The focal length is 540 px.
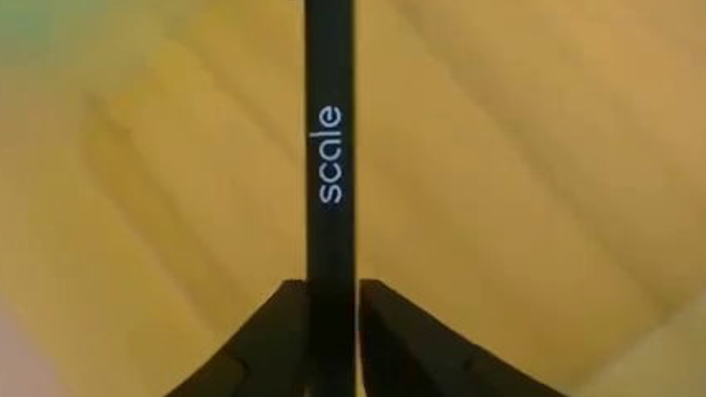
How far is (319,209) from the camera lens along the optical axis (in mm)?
104

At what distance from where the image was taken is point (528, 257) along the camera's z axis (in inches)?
6.68

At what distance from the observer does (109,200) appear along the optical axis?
17.2 cm

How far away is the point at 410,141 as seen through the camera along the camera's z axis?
17.1cm

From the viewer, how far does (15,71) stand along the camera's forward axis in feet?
0.57

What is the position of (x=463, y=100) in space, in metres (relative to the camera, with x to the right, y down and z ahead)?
(0.034, -0.030, 0.172)

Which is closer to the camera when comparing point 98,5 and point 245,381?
point 245,381

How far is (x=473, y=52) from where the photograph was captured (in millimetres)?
172

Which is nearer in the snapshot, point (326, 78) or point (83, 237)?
point (326, 78)

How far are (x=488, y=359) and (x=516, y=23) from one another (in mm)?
128

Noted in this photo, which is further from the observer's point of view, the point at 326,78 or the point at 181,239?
the point at 181,239

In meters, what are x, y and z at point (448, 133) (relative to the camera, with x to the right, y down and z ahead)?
(0.029, -0.020, 0.171)

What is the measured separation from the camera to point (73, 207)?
172mm

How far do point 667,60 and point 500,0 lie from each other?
0.05m

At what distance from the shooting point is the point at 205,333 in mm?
169

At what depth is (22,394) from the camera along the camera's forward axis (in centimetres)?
17.0

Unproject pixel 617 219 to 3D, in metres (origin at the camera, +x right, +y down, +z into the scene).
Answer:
(0.078, 0.006, 0.170)

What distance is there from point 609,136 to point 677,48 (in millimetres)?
32

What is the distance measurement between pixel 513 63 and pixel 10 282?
180 mm

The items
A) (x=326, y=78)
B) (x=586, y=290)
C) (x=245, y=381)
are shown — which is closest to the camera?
(x=245, y=381)

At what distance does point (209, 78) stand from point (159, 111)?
0.02 meters

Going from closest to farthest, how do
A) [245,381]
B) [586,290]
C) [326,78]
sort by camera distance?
[245,381], [326,78], [586,290]

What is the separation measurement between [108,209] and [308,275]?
0.10 m
